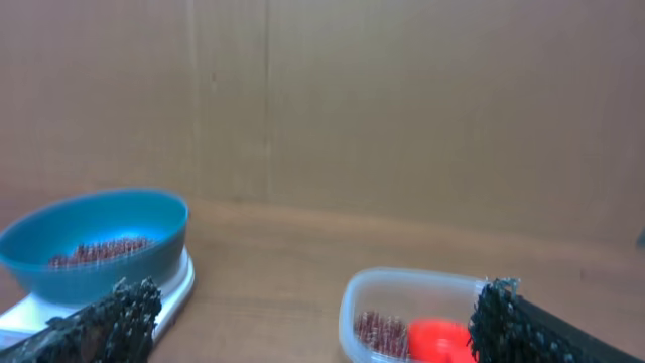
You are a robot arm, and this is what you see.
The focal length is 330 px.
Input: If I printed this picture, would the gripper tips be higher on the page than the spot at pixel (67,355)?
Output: yes
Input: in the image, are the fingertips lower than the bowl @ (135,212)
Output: yes
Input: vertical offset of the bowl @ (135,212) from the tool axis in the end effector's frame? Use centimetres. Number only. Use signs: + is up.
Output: -14.0
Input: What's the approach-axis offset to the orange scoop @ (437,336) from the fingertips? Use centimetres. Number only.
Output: 13.9
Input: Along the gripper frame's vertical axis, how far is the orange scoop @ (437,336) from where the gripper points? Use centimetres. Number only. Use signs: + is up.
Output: -18.0
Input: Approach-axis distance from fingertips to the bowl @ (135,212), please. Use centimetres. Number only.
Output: 28.9
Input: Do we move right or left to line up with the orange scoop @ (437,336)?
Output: right
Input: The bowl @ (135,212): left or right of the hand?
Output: left
